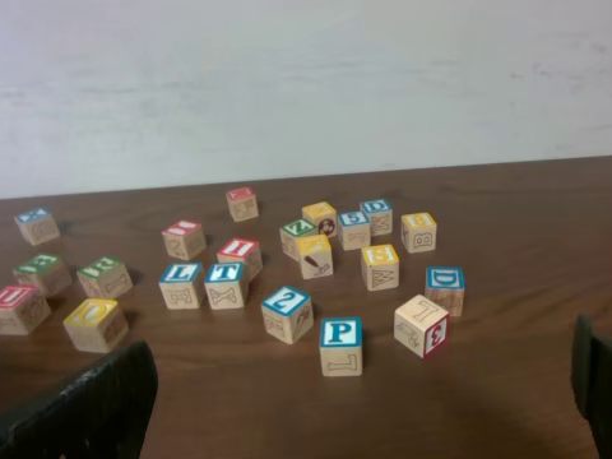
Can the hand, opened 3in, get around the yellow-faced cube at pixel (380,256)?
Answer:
yes
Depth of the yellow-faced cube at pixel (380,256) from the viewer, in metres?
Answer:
0.381
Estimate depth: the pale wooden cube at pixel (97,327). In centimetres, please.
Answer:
31.3
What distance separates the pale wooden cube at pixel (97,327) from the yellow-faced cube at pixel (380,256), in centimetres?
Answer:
23.5
